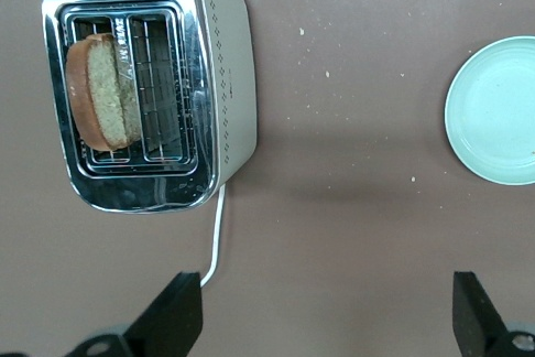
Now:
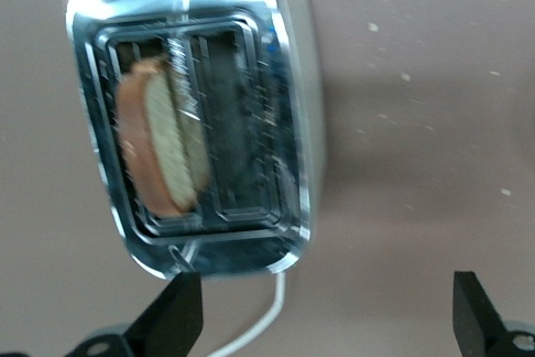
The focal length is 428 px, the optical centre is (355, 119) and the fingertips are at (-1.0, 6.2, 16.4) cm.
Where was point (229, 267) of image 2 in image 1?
[149, 201]
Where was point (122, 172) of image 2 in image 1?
[71, 117]
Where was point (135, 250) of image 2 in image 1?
[78, 184]
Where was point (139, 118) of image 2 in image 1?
[82, 70]
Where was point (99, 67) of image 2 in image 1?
[62, 37]
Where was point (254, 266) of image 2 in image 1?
[170, 202]
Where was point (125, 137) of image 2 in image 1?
[70, 83]
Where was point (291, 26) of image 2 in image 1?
[206, 15]
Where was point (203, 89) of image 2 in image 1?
[141, 61]
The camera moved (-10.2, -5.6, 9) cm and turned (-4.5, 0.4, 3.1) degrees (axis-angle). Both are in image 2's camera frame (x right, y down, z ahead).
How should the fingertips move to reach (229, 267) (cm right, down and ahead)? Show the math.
In image 1: (149, 201)
Lens distortion: small
With the camera's turn undone = (149, 201) rotated by (4.5, -0.4, -3.1) degrees = (152, 178)
Shift in y = 178 - 267 = -89 px
Pixels from centre = 178 - 119 = 59 px
Depth = (focal length * move down - pixels from centre * move ahead) / shift = (428 * (-5.6) - 59 * 9) / (-89) = (-2396.8 - 531) / (-89) = -2927.8 / (-89) = 32.9 cm
Right of the camera = (x - centre x) * depth / focal length = (229 - 355) * 32.9 / 428 = -9.7 cm
Down from the camera = (y - centre y) * depth / focal length = (267 - 119) * 32.9 / 428 = 11.4 cm
Offset = (right, down, depth) - fingertips = (-9.7, 11.4, 32.9) - (-1.0, 6.2, 16.4) = (-8.7, 5.2, 16.5) cm
Between the fingers? no
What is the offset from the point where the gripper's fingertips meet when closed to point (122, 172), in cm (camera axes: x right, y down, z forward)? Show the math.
In image 1: (71, 117)
Lens distortion: small
With the camera's turn undone = (71, 117) rotated by (4.5, -0.4, -3.1) degrees = (65, 99)
Shift in y = 99 - 172 = -73 px
Pixels from centre = 99 - 119 = -20 px
Depth = (focal length * move down - pixels from centre * move ahead) / shift = (428 * (-5.6) - (-20) * 9) / (-73) = (-2396.8 - (-180)) / (-73) = -2216.8 / (-73) = 30.4 cm
Right of the camera ~ -16.7 cm
Down from the camera ~ 3.8 cm
Offset = (right, down, depth) - fingertips = (-16.7, 3.8, 30.4) - (-1.0, 6.2, 16.4) = (-15.7, -2.4, 14.0) cm
Between the fingers? no
